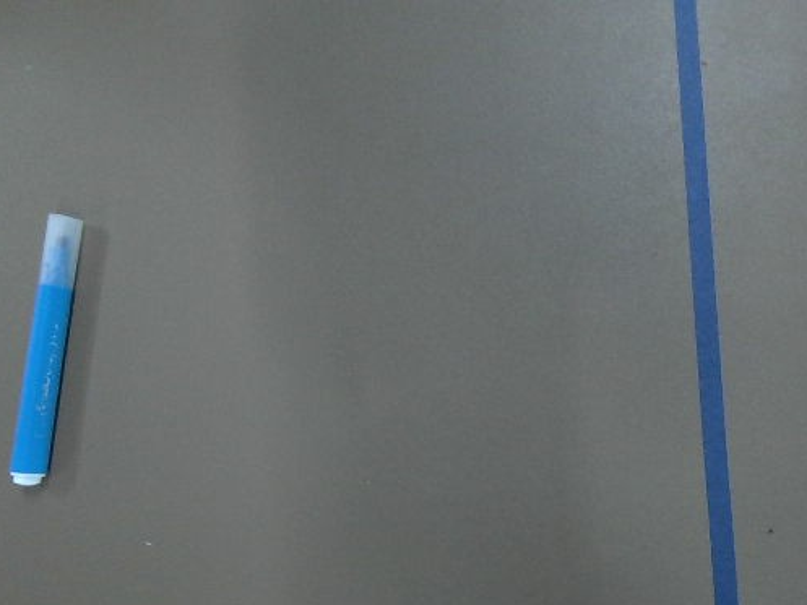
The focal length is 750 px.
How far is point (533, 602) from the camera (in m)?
0.337
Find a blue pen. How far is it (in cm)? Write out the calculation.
Position in the image: (41, 381)
Opposite edges: (27, 486), (65, 216)
Size in pixels = sqrt((65 - 27)^2 + (486 - 216)^2) = 273 px
Actual size: about 13.4 cm
Distance = focal length * actual size / size in pixels = 750 * 13.4 / 273 = 36.8 cm
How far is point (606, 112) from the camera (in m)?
0.351
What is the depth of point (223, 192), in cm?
37.2
